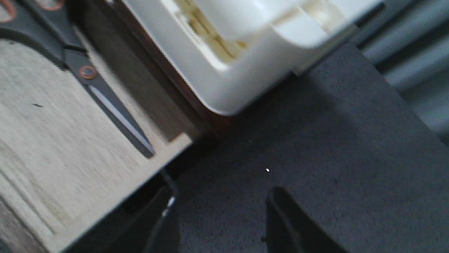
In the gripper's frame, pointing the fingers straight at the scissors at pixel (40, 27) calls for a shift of 0.133 m left and 0.037 m up.
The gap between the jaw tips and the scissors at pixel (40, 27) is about 0.216 m.
